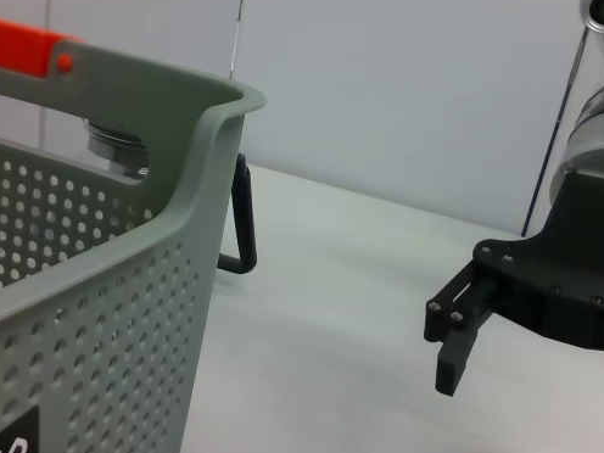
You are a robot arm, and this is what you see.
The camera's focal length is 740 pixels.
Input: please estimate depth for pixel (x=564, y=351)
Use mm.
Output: roughly 592 millimetres
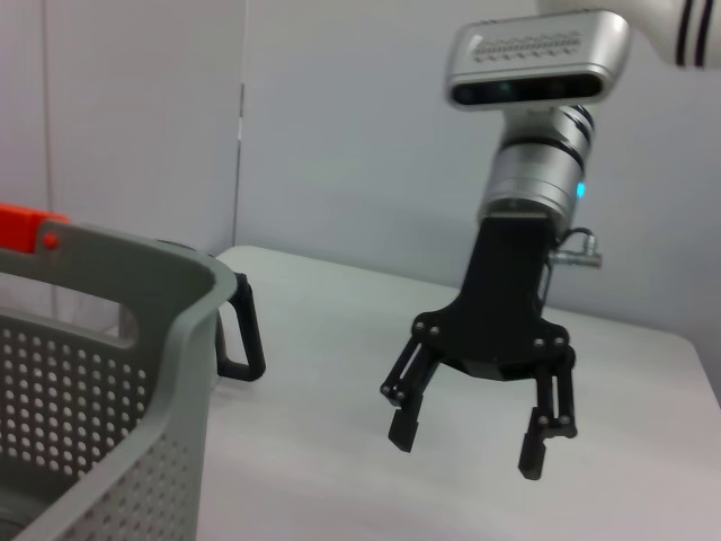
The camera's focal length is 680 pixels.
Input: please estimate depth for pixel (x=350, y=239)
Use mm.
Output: roughly 924 millimetres
